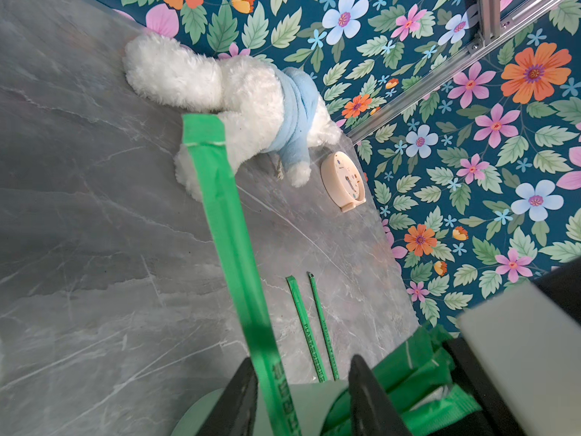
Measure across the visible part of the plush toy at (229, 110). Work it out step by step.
Real span ≈ 29.3 cm
Edges: (129, 83), (338, 140)
Apparent span = √((338 - 129)² + (140 - 83)²) = 217 px
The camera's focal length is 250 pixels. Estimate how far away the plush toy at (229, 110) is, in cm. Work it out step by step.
Depth = focal length · real span / apparent span = 250 · 29.3 / 217 = 33.8 cm
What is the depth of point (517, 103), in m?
0.595
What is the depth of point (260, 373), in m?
0.080
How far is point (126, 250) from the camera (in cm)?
22.8
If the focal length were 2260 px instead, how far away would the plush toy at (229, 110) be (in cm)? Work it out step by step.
Depth = focal length · real span / apparent span = 2260 · 29.3 / 217 = 305.2 cm
